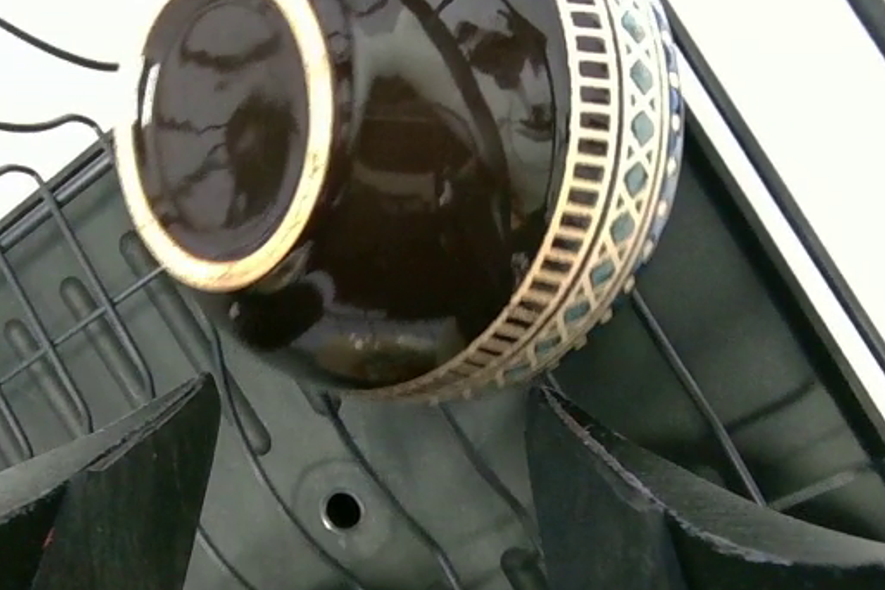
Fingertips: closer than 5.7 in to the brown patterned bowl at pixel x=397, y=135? yes
